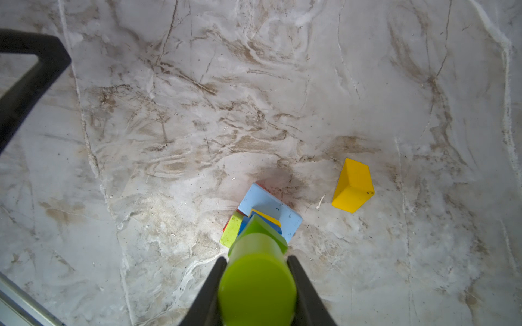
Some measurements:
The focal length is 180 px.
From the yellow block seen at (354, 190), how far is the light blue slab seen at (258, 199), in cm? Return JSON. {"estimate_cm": 10.7}
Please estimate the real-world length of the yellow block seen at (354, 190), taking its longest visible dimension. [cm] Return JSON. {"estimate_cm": 5.7}
